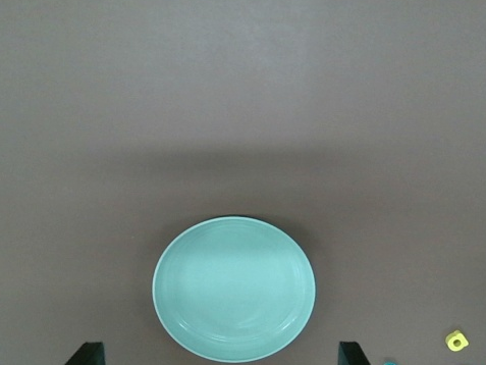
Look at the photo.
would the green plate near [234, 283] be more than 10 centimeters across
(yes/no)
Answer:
yes
